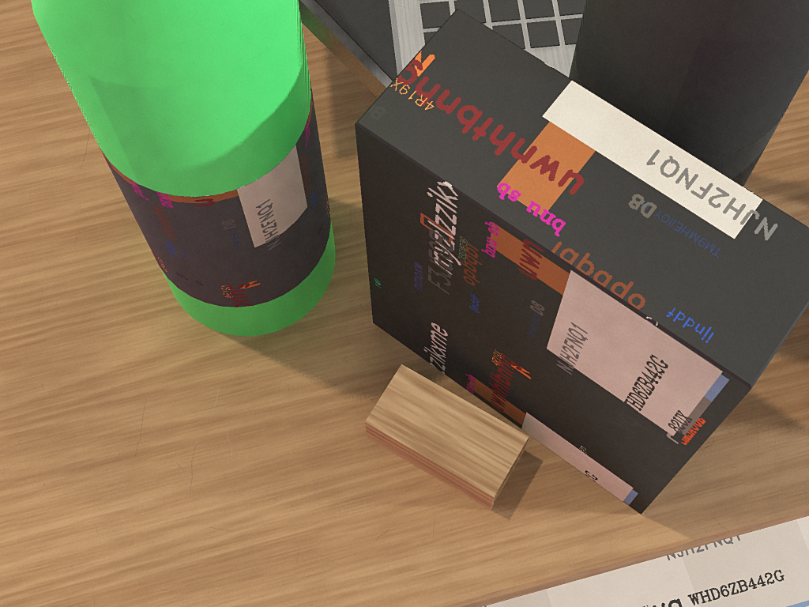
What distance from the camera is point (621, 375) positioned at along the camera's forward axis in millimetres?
438

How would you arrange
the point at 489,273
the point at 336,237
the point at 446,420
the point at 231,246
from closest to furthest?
the point at 489,273, the point at 231,246, the point at 446,420, the point at 336,237

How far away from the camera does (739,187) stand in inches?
15.83

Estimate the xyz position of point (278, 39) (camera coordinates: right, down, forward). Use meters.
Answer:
(-0.042, -0.088, 0.396)

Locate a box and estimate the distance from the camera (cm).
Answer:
[569, 259], 39.3 cm

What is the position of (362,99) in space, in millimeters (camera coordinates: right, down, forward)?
(-23, -111, 645)

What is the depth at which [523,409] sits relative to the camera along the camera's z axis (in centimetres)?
54.9

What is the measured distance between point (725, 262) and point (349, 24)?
26.2 centimetres

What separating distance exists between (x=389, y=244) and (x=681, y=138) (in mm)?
125

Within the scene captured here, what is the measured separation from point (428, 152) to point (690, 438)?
14.7cm

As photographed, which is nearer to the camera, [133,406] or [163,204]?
[163,204]

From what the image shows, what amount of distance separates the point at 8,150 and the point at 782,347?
0.419 metres

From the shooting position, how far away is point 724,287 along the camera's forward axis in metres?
0.389

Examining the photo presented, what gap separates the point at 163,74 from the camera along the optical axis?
0.376 meters

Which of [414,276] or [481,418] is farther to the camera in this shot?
[481,418]

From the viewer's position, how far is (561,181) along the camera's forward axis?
1.324ft

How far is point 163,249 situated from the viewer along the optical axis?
0.515m

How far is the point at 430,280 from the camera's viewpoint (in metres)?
0.490
